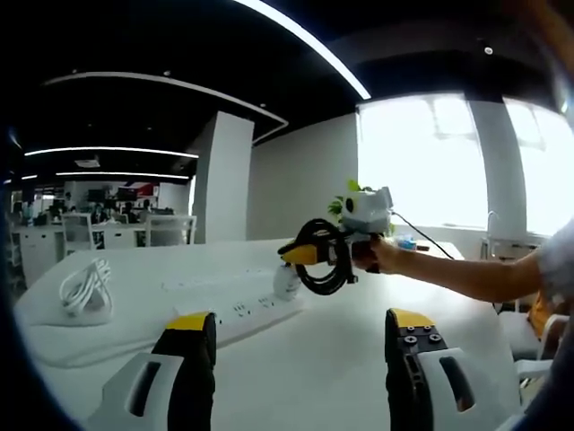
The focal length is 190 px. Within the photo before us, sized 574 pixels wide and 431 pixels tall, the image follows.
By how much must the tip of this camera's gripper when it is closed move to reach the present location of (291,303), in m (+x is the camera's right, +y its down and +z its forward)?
(-0.003, 0.073, 0.167)

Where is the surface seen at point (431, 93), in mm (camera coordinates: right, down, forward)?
(1757, -1712, 1493)

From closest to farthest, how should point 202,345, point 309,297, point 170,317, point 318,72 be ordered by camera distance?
point 202,345
point 170,317
point 309,297
point 318,72

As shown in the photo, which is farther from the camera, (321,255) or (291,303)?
(291,303)

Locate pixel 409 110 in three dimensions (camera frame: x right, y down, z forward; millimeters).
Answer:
(1492, -1516, 1802)

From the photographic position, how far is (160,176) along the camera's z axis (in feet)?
14.126

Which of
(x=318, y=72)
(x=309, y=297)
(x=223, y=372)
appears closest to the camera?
(x=223, y=372)

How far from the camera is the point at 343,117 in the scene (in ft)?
7.880

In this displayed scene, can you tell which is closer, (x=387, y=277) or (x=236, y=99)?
(x=387, y=277)

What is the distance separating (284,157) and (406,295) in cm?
319.5

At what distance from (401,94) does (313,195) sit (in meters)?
2.002

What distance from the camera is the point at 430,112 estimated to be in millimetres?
1613

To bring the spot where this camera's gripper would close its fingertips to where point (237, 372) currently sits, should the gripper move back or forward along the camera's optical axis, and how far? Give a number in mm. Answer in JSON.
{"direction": "forward", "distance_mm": 24}

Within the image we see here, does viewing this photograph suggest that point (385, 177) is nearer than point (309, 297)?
No

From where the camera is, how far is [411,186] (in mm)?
1905

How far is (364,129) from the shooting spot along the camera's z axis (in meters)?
2.280

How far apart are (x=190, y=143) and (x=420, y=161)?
4.392 m

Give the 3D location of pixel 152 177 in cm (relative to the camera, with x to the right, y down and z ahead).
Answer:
(-398.1, -137.9, 405.4)

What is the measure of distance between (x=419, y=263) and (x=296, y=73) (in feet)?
8.335

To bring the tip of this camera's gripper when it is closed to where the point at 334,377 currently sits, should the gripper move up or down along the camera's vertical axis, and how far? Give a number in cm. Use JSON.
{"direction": "down", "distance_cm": 10.6}

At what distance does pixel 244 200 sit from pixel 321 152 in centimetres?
140.2

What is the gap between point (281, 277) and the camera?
0.288m

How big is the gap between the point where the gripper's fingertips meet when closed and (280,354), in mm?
122

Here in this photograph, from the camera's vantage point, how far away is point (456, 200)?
1521mm

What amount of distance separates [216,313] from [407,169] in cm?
238.1

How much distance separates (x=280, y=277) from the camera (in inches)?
11.40

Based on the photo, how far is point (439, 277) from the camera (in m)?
0.235
